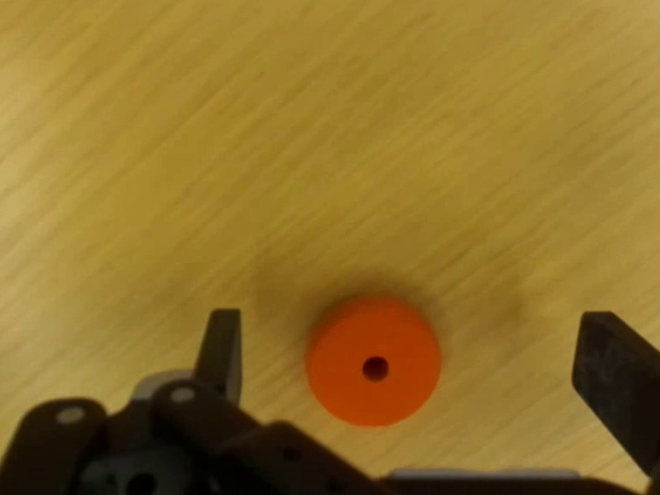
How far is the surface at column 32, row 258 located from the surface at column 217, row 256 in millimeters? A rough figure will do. Estimated: 51 mm.
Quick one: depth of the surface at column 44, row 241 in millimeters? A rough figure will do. 168 mm, roughly.
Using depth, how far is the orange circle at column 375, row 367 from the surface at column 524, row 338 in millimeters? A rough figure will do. Best guess: 44 mm.
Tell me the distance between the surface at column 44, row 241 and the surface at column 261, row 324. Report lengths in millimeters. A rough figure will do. It's about 64 mm.
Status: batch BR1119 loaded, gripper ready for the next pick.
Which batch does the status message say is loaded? Batch BR1119
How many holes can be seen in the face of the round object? One hole
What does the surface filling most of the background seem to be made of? It seems to be made of light wood or a wood-effect material.
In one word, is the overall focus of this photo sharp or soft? Soft
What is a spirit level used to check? It is used to check whether a surface is perfectly horizontal or vertical.
